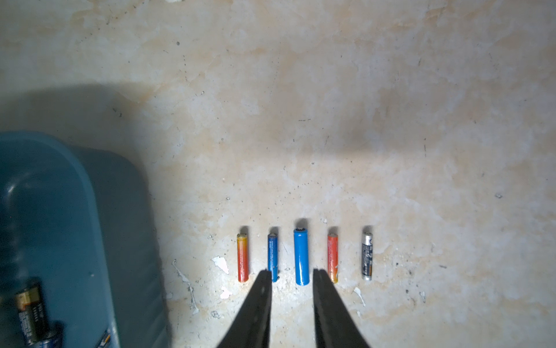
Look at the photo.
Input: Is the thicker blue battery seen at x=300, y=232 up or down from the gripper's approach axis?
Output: down
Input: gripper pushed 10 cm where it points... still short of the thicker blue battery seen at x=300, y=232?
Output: no
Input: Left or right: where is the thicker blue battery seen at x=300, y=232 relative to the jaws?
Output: right
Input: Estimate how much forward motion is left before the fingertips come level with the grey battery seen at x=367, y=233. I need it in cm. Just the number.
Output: 8.4
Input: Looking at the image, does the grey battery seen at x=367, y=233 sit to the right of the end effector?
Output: yes
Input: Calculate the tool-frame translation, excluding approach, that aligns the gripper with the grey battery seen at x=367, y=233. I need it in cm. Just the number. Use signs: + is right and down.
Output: [8.2, 4.9]
